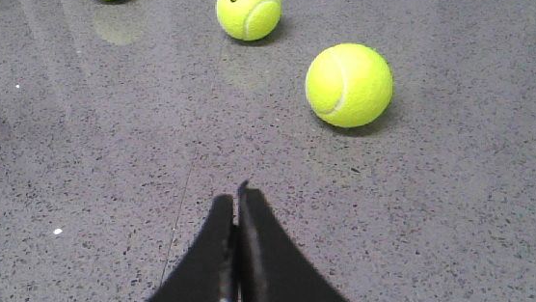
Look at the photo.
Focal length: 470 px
> What would you say the width of the tennis ball seen at <350, 82> is? Use a full sentence.
A grasp on the tennis ball seen at <350, 82> requires a jaw opening of about 65mm.
> Checking: how far is the tennis ball seen at <350, 82> from my camera right now? Use a full sentence.
By my estimate, the tennis ball seen at <350, 82> is 349mm from the camera.
